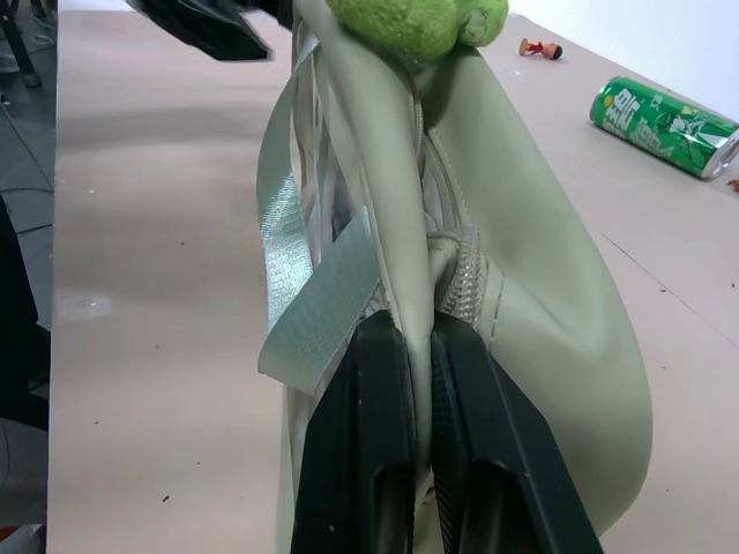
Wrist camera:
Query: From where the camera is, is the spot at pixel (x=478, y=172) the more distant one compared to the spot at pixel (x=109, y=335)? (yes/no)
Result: No.
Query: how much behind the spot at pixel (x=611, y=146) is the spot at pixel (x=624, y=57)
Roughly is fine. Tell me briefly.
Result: Depth difference is 227mm.
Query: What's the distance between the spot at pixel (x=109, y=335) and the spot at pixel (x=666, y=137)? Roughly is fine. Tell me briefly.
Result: Straight line: 517mm.
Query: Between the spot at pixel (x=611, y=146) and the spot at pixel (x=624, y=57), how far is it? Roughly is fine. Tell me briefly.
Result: About 339mm, straight-line.
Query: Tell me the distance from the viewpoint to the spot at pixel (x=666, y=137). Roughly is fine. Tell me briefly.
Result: Estimated at 455mm.
